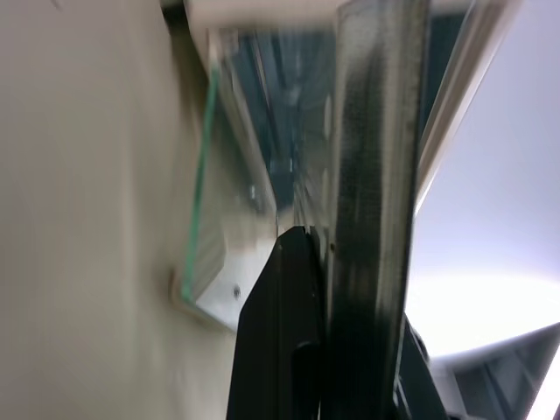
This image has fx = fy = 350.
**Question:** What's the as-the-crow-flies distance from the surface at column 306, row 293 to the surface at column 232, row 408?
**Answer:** roughly 0.9 in

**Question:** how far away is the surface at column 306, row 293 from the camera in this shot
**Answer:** 2.6 in from the camera.

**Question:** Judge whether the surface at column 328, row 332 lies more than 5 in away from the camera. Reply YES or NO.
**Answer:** NO

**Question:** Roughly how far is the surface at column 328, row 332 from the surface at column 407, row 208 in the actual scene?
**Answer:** Approximately 1.0 in.

